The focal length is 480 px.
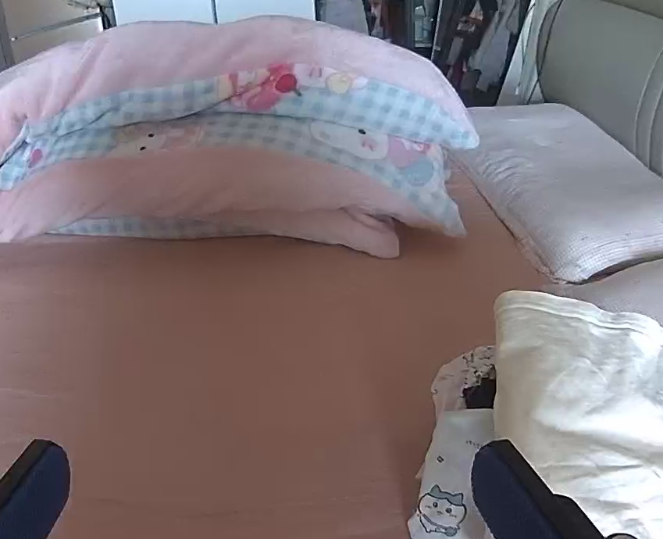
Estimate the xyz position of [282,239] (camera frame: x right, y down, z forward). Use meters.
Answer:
(-0.076, -0.047, 0.750)

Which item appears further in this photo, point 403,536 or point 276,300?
point 276,300

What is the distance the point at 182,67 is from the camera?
0.61 meters

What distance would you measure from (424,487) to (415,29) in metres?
1.86

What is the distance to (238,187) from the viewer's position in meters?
0.67

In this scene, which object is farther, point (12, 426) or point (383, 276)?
point (383, 276)

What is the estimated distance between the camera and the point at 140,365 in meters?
0.54

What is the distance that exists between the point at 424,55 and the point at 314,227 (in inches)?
58.82

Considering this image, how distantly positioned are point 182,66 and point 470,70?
1.71 meters

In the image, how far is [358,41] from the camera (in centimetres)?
65.0

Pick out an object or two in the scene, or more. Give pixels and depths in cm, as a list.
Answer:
- folded cream garment (600, 432): 32.3 cm

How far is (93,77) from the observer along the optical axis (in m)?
0.60

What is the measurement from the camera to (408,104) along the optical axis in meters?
0.67

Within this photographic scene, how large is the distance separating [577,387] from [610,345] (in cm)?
6.2

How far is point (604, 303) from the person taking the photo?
23.38 inches

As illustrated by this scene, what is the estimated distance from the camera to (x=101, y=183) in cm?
65.3

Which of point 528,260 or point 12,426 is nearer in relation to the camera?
point 12,426

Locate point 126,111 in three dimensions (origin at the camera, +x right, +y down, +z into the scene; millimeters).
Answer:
(-288, -233, 628)
